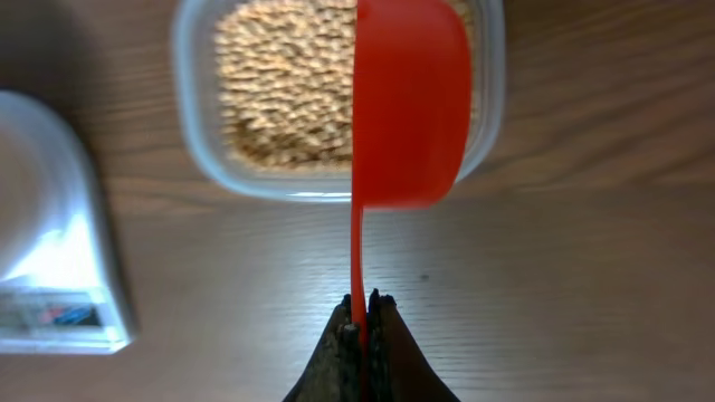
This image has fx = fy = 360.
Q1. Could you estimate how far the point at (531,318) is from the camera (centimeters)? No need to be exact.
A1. 25 centimeters.

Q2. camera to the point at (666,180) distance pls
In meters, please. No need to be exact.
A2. 0.22 meters.

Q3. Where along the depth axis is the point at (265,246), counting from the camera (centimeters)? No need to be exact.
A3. 28 centimeters.

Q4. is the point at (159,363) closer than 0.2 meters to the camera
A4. No.

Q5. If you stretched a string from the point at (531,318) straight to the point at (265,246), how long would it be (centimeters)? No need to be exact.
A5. 20 centimeters.

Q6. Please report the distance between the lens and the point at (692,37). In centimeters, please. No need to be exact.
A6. 21 centimeters.

